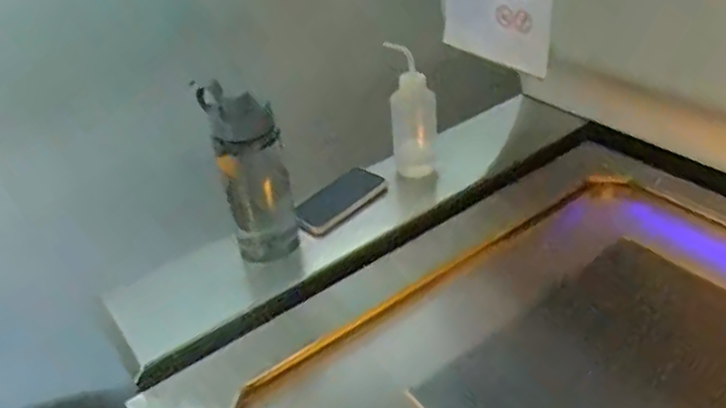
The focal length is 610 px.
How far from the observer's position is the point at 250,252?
922 millimetres

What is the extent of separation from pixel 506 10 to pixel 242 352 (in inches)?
23.88

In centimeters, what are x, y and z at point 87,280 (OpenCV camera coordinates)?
(-53.5, 14.8, 118.0)

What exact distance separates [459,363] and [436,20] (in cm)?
62.6

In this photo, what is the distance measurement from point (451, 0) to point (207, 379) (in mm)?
671

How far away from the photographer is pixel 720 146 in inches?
39.25

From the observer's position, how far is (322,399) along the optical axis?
0.745m

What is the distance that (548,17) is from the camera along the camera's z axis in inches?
33.26

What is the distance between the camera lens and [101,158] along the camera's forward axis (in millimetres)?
1044

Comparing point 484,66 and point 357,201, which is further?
point 484,66

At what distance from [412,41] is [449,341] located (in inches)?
22.12

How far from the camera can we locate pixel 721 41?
928 millimetres

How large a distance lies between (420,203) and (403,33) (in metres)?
0.310

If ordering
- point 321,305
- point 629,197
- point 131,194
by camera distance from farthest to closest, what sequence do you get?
point 131,194, point 629,197, point 321,305

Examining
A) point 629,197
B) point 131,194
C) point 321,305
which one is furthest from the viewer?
point 131,194

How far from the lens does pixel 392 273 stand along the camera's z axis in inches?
34.34

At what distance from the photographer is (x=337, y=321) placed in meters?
0.811

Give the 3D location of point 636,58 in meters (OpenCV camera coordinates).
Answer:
(0.422, -0.225, 0.940)

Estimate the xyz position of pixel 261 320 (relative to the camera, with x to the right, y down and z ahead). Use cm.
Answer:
(-13.3, 15.3, 79.5)

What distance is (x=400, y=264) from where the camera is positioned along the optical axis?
88.6 cm

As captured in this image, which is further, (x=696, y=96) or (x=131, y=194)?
(x=131, y=194)

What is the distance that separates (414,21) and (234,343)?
25.08 inches

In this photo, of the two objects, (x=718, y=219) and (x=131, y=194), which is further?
(x=131, y=194)
